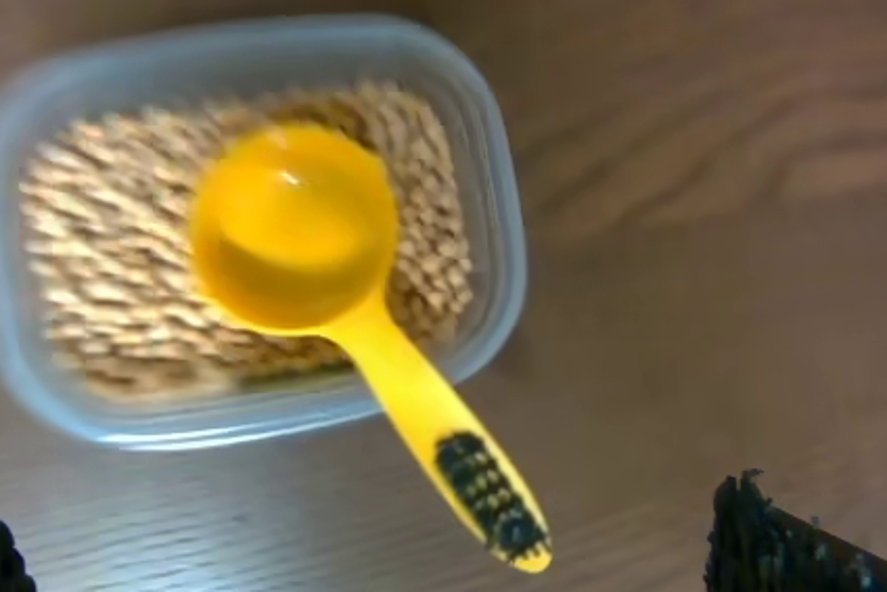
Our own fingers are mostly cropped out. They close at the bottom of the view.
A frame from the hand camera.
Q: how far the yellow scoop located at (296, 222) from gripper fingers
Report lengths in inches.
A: 5.4 in
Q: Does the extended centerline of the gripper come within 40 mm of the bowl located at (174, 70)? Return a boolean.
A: false
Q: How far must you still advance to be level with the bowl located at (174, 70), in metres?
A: 0.144 m
